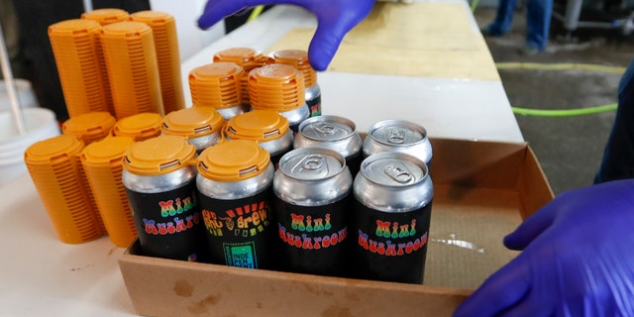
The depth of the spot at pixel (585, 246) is fifty-two centimetres.
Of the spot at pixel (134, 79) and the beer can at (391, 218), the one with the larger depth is the spot at pixel (134, 79).
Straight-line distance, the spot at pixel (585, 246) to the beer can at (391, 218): fifteen centimetres.
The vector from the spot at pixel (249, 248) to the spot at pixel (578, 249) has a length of twenty-eight centimetres.
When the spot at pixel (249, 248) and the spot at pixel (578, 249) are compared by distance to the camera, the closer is the spot at pixel (578, 249).
